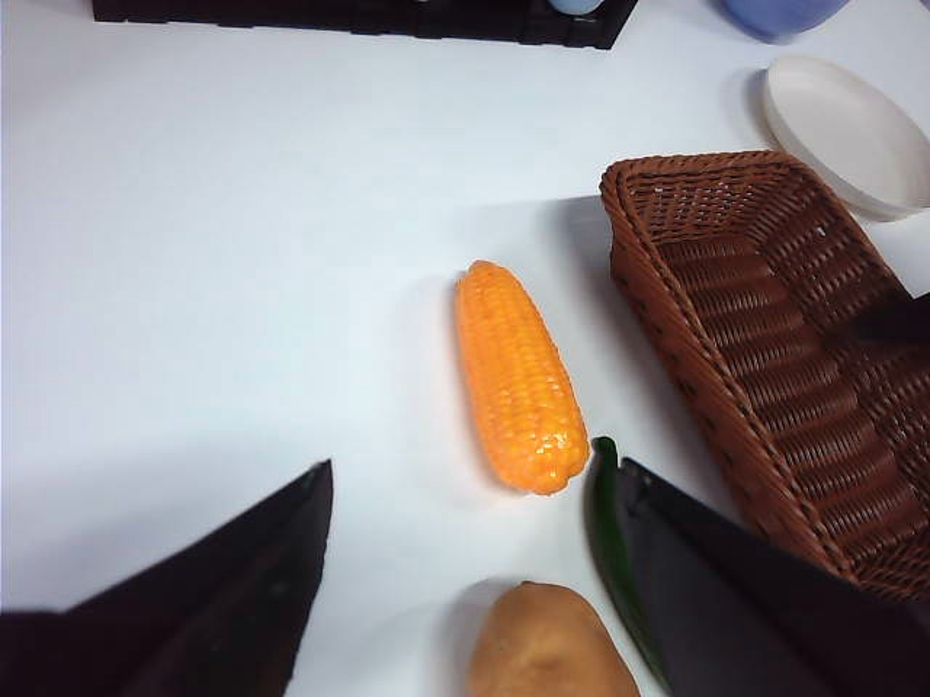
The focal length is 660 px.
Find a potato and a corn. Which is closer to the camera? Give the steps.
Potato: at (554, 646), depth ≈ 24.0 cm
Corn: at (516, 379), depth ≈ 31.8 cm
Compare the depths: 24.0 < 31.8
Answer: potato
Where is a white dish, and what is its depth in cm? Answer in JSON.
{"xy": [852, 129], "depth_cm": 65.6}
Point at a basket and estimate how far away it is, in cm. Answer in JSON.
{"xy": [772, 379], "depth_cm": 41.4}
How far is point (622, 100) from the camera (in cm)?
55.8
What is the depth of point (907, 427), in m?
0.398
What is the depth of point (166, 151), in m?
0.376
